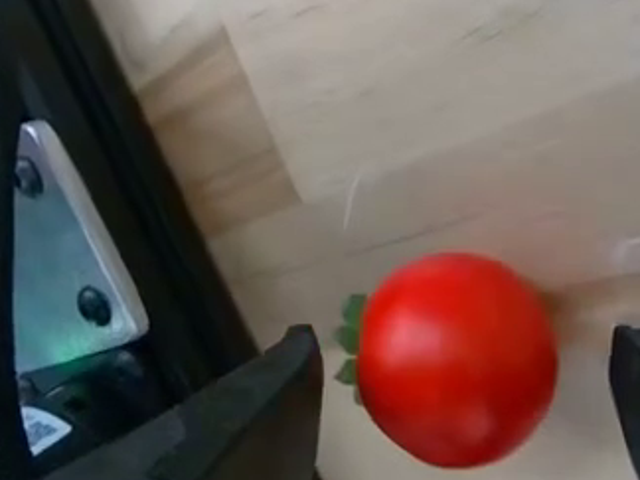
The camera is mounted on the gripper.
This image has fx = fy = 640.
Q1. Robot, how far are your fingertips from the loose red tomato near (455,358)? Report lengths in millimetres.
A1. 19 millimetres

